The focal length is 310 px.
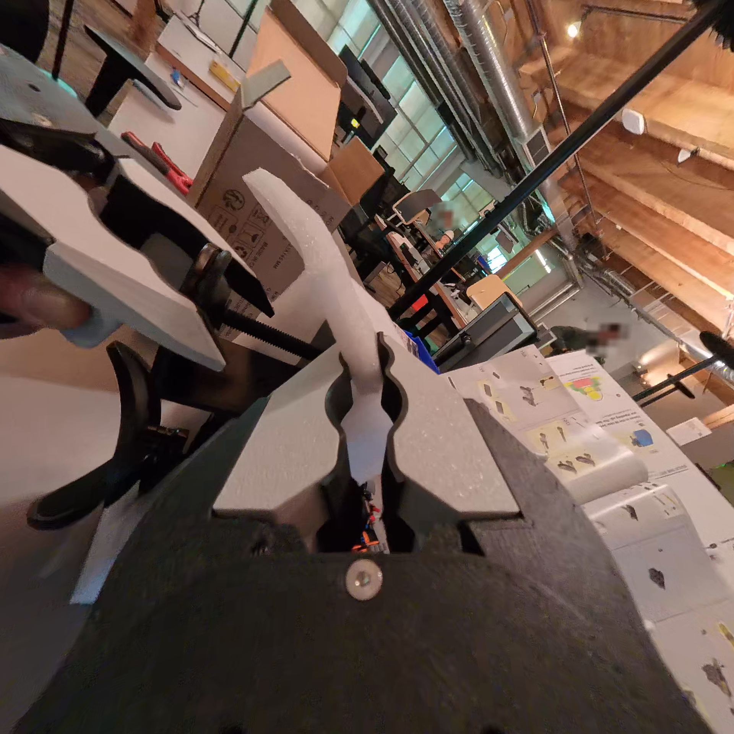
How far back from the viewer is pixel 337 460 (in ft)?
0.243

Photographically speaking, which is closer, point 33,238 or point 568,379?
point 33,238

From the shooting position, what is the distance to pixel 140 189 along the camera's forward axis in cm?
14.9

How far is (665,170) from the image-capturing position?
3902 mm

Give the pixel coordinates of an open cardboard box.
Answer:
[265,163]

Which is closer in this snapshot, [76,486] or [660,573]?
[76,486]

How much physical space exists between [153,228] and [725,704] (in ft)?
2.052

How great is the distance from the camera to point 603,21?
3.223 metres

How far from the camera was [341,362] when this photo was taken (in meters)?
0.111

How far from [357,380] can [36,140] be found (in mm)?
159

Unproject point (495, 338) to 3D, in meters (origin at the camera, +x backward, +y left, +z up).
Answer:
(-0.836, -0.348, 0.077)

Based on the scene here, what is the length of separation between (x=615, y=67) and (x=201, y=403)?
18.024ft

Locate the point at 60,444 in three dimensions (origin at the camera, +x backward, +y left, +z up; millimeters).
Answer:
(-271, 270, -68)

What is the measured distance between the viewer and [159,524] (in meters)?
0.061

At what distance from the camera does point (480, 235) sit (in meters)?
1.001

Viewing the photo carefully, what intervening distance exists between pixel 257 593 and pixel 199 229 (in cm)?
17.7

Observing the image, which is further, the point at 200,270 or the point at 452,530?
the point at 200,270

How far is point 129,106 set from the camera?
29.38 inches
